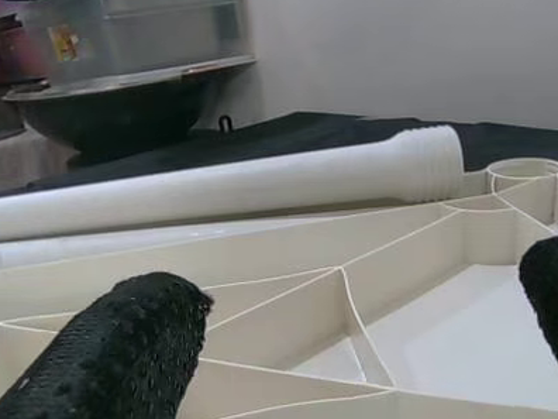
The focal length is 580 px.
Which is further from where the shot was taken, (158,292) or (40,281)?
(40,281)

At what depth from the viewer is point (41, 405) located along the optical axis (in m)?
0.062

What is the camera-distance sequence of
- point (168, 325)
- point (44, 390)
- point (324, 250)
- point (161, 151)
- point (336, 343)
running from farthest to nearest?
point (161, 151) > point (324, 250) > point (336, 343) > point (168, 325) > point (44, 390)

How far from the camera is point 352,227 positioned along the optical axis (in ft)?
1.186

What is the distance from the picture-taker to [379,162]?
387 millimetres

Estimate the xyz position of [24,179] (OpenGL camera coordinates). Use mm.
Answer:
(-461, 52, -1097)

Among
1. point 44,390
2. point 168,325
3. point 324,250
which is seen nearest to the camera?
point 44,390

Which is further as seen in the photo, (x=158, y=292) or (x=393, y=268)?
(x=393, y=268)

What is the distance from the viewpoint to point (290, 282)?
0.292m

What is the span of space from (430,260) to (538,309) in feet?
0.785

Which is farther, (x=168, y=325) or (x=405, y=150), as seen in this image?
(x=405, y=150)

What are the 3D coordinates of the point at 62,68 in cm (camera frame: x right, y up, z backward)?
(-34.8, 22.8, -98.0)

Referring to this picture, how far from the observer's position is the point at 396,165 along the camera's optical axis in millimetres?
382

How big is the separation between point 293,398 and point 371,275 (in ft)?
0.396

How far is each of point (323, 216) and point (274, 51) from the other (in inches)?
25.10

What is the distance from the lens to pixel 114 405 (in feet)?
0.222

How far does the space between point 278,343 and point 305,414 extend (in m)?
0.087

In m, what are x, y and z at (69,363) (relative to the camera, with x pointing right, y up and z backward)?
(-0.024, -0.018, -0.069)

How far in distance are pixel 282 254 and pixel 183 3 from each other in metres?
0.685

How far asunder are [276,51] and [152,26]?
198 mm

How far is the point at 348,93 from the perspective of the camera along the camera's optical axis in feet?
2.873

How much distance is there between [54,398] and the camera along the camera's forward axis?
0.207 ft

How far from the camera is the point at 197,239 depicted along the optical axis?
37.3 centimetres
